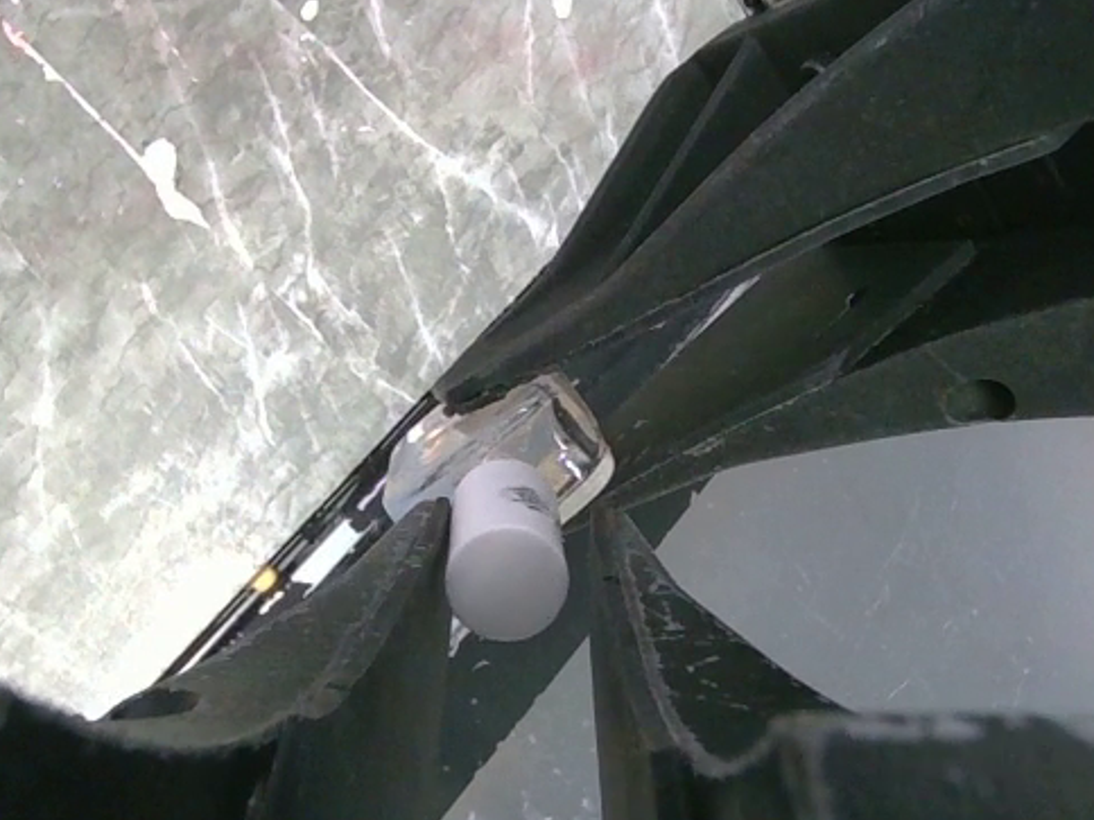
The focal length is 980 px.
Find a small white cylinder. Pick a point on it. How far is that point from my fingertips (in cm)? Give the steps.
Where the fingertips would meet: at (524, 523), depth ~ 14.9 cm
Small white cylinder: at (505, 527), depth ~ 12.0 cm
Ahead = object depth - fingertip depth = 12.0 - 14.9 = -2.9 cm
Right of the fingertips ~ -0.1 cm
Down from the fingertips ~ -0.3 cm
Distance = sqrt(ahead**2 + right**2 + down**2) = sqrt((-2.9)**2 + (-0.1)**2 + (-0.3)**2) = 2.9 cm
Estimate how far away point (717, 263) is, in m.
0.138
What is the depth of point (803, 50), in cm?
15.0
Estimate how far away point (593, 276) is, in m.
0.167
